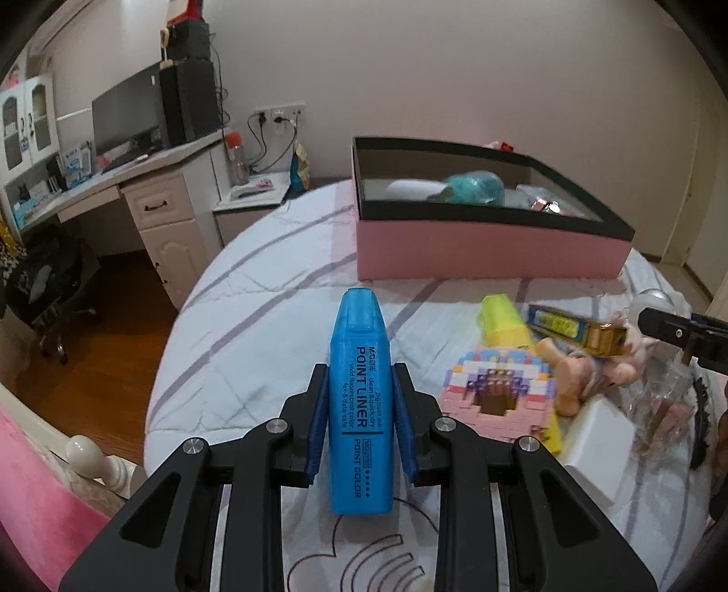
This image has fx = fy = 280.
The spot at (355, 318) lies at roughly 4.8 in from the camera.
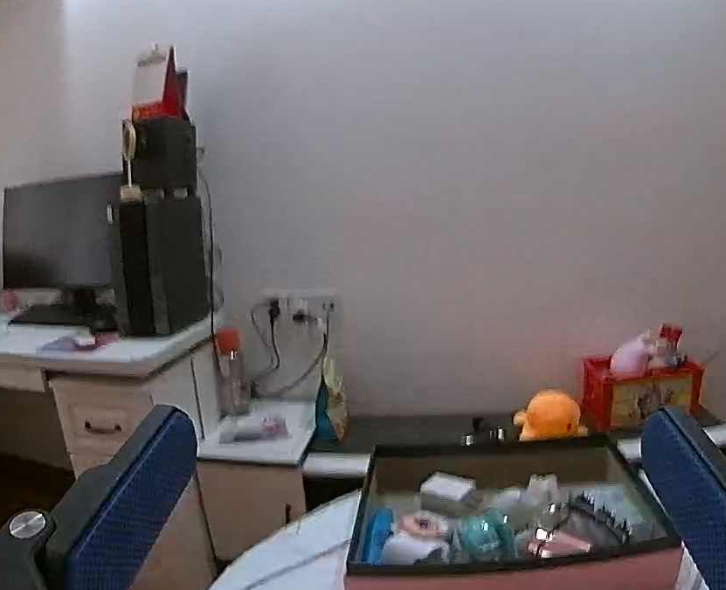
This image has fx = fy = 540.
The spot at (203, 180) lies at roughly 62.7 in from the camera.
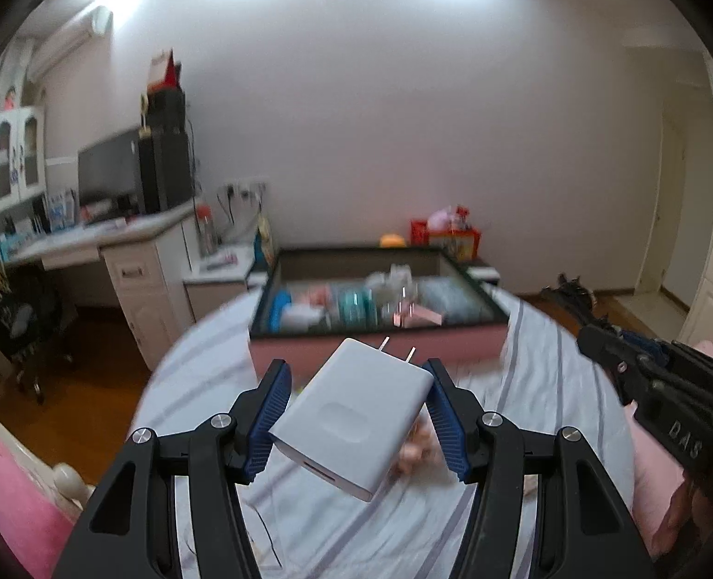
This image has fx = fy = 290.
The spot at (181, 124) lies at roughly 38.7 in from the camera.
